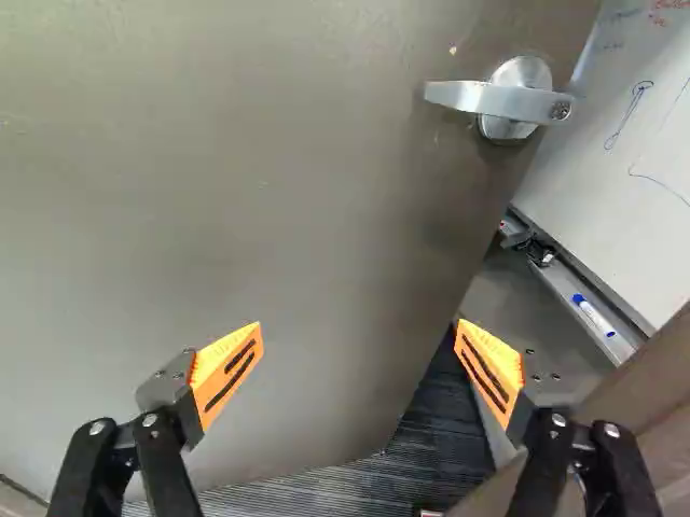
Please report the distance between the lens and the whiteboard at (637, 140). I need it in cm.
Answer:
roughly 53.3 centimeters
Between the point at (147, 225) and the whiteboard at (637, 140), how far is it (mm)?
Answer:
roughly 906 millimeters
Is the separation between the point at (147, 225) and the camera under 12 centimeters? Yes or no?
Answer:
no
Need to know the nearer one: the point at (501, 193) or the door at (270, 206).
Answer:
the door at (270, 206)
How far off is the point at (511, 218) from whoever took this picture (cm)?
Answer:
roughly 91.6 centimeters
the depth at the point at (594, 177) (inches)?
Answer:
roughly 24.7 inches
